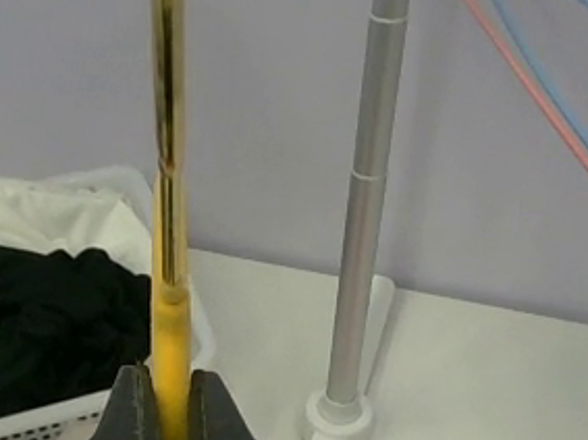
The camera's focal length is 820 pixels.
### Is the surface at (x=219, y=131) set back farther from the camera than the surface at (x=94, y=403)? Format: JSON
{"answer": true}

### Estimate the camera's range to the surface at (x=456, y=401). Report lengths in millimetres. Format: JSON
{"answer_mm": 714}

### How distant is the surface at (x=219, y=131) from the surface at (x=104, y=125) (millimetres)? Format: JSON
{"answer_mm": 137}

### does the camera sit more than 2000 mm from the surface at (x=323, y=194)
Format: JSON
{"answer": false}

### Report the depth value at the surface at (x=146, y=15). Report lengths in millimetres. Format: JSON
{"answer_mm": 773}

